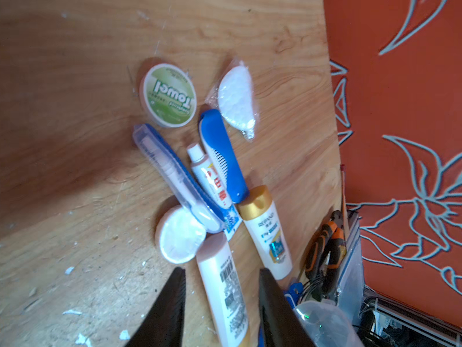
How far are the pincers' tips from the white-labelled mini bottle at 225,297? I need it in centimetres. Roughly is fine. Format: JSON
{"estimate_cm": 10}
